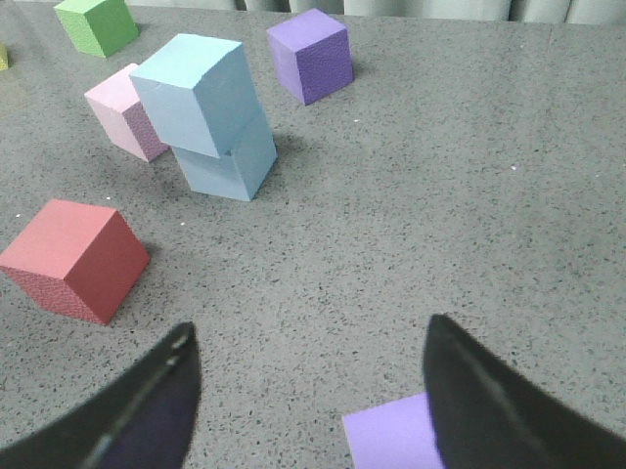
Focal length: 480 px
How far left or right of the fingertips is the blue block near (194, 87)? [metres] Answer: 0.080m left
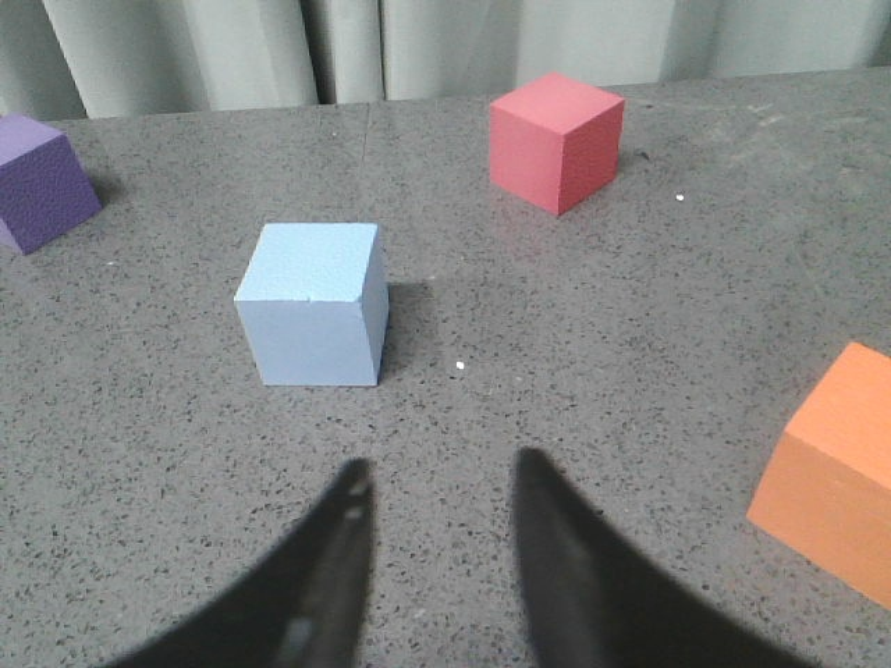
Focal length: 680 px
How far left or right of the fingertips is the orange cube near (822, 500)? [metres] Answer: 0.135m right
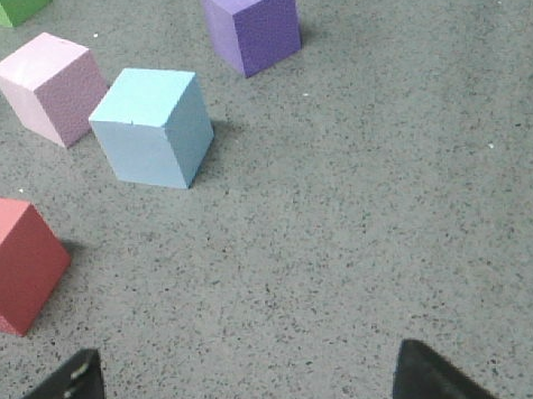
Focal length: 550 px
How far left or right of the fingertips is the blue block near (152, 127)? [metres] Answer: 0.068m left
